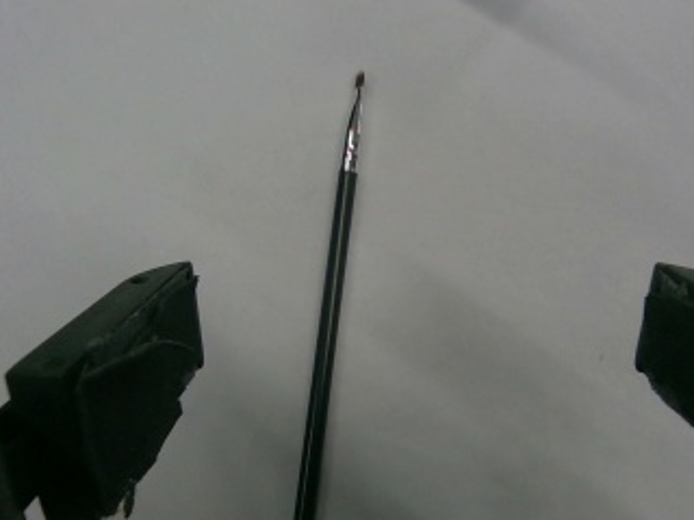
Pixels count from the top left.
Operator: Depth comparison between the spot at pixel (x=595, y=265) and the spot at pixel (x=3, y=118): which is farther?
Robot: The spot at pixel (x=3, y=118) is the farther one.
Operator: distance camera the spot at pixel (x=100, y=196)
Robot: That's 16.2 centimetres.
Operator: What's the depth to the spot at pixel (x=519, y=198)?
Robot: It's roughly 15.0 centimetres from the lens.
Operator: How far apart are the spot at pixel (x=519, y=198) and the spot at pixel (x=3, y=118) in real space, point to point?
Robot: Straight line: 18.0 centimetres.
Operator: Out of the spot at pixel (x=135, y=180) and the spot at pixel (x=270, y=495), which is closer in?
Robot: Going with the spot at pixel (x=270, y=495).
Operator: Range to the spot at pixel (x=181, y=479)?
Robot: It's 14.2 centimetres away.
